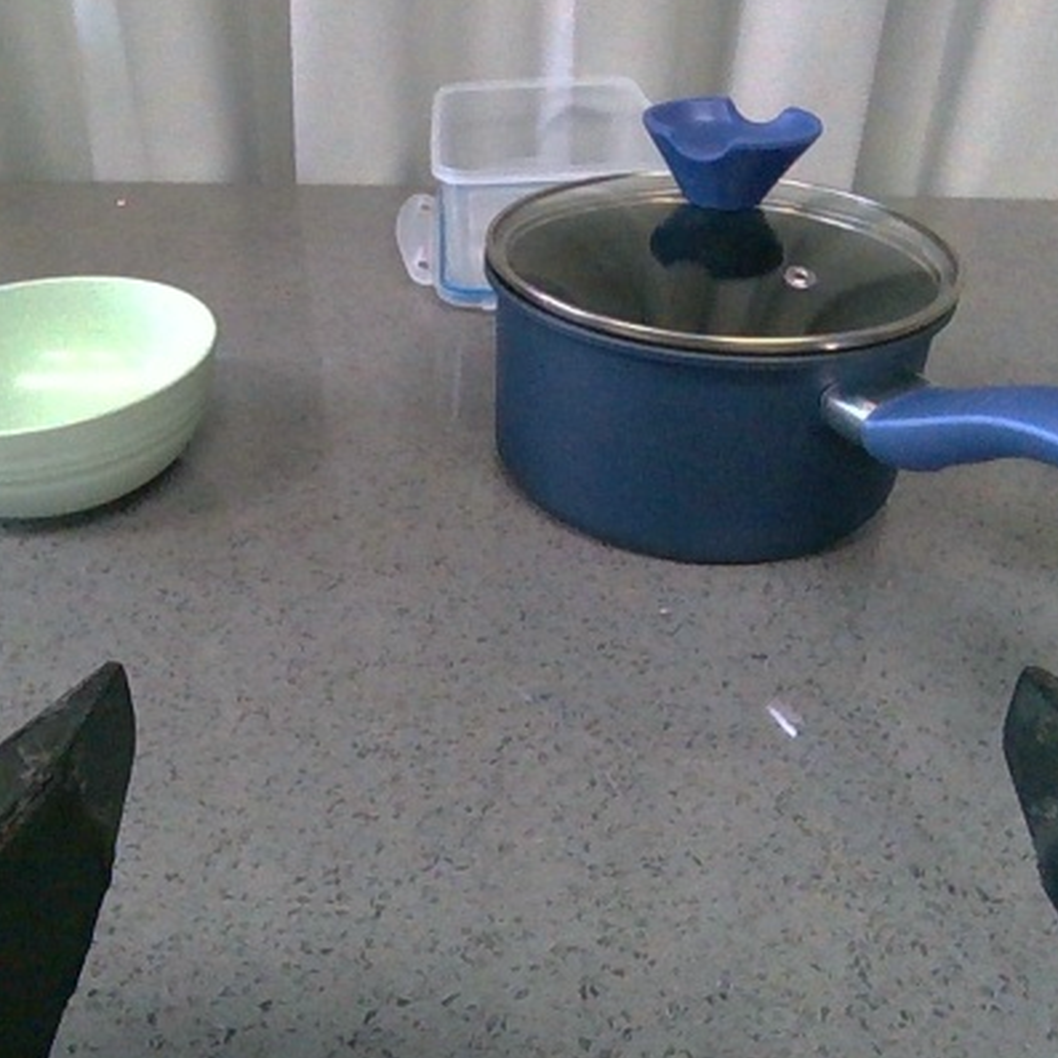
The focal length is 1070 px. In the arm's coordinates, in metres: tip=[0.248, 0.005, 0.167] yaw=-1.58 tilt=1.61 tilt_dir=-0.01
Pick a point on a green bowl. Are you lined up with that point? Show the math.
Green bowl: pixel (19, 401)
Where the gripper would land if lowered straight down: below the image
Gap right in the image ≈ -0.202 m
Gap up in the image ≈ 0.328 m
Image right, in the arm's axes = (cos(yaw), sin(yaw)) = (cos(-1.58), sin(-1.58)) = (-0.009, -1.000)
Image up, in the arm's axes = (-sin(yaw), cos(yaw)) = (1.000, -0.009)
Move = gap right × image right + gap up × image up = -0.202 × (-0.009, -1.000) + 0.328 × (1.000, -0.009) = (0.330, 0.199) m
Target = tip + move = (0.248, 0.005) + (0.330, 0.199) = (0.578, 0.204) m
Distance to move = √(0.330² + 0.199²) = 0.385 m
Lined up (within 0.02 m)? 0.385 ≥ 0.02, so no
